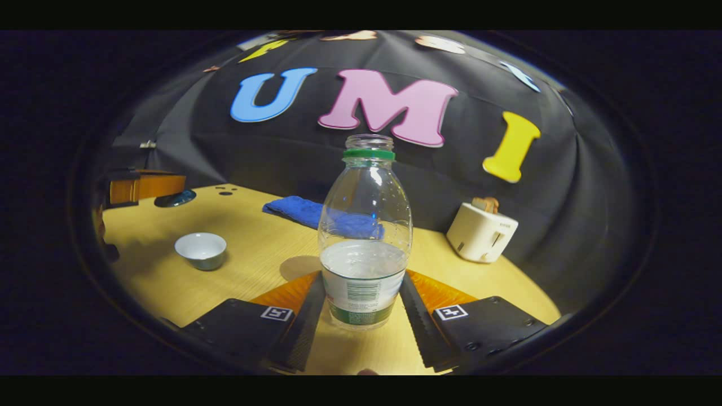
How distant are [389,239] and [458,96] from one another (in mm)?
629

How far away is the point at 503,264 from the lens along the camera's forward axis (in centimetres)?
43.8

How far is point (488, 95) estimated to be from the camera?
0.40 meters

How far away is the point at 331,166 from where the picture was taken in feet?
1.87

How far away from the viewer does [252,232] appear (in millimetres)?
340

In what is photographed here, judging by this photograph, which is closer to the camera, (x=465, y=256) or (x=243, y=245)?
(x=243, y=245)

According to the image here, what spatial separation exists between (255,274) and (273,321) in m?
0.21

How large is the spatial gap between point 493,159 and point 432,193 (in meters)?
0.28

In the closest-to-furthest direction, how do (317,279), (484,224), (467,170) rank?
(317,279), (484,224), (467,170)

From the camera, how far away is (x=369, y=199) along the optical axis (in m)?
0.10

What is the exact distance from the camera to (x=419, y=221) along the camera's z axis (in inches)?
24.96

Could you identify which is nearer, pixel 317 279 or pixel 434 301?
pixel 434 301

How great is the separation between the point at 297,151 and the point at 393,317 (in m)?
0.58

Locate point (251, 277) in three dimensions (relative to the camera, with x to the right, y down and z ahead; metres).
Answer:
(-0.167, 0.119, 0.215)

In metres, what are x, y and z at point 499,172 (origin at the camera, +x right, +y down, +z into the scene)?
(0.509, -0.146, 0.512)

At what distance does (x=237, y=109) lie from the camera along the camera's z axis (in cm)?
43.9

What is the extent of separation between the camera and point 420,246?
0.48 metres
